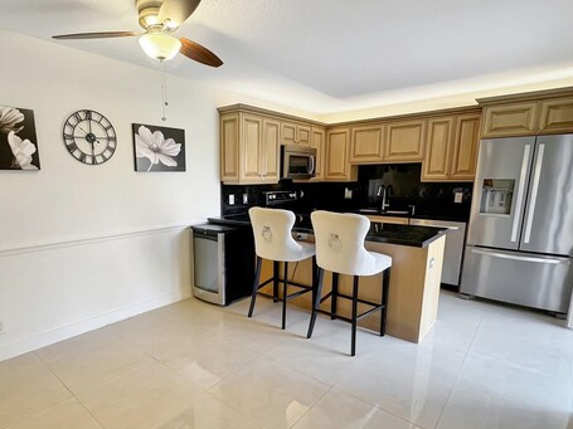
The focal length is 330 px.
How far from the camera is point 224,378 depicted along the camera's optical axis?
2189mm

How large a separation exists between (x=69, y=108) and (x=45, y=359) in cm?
198

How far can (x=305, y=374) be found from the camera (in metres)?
2.32

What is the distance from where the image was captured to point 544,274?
3624 millimetres

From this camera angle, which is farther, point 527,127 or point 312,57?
point 527,127

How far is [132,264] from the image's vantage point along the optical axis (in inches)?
121

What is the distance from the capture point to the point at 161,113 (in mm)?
3232

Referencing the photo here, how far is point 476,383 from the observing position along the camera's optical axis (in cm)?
238

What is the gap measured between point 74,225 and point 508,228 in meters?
4.20

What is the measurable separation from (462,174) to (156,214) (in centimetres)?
356

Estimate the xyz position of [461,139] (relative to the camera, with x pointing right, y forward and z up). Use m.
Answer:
(1.99, 4.30, 0.85)

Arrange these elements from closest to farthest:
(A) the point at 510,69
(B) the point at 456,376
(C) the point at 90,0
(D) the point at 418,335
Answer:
(C) the point at 90,0, (B) the point at 456,376, (D) the point at 418,335, (A) the point at 510,69

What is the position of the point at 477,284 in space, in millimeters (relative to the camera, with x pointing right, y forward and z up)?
(2074, 3972, -807)

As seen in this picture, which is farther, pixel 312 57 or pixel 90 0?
pixel 312 57

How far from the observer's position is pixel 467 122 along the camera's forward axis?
14.0 ft

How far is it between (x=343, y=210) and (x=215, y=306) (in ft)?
8.87

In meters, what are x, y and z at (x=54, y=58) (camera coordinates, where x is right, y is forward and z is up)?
(-1.80, 2.44, 1.20)

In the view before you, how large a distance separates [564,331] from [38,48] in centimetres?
503

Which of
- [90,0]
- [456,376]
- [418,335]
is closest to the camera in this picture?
[90,0]

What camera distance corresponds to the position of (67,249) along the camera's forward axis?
2551mm

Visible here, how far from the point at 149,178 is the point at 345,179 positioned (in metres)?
3.07

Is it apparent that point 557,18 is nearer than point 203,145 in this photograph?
Yes

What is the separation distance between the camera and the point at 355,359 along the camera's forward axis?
8.40ft
